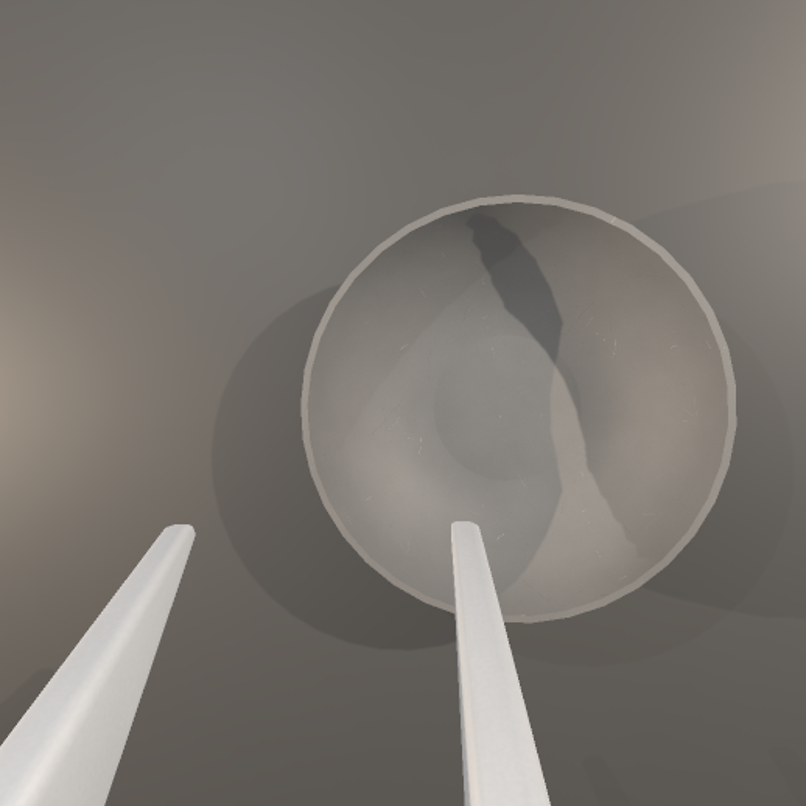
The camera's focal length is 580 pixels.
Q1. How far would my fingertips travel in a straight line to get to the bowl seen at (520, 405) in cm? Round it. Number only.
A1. 16

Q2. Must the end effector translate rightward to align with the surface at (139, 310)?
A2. no

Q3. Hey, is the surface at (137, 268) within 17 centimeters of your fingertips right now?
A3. no

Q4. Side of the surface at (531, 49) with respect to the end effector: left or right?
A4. right

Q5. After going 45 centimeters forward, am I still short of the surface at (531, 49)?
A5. no

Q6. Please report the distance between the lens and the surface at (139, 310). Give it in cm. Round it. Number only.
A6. 31

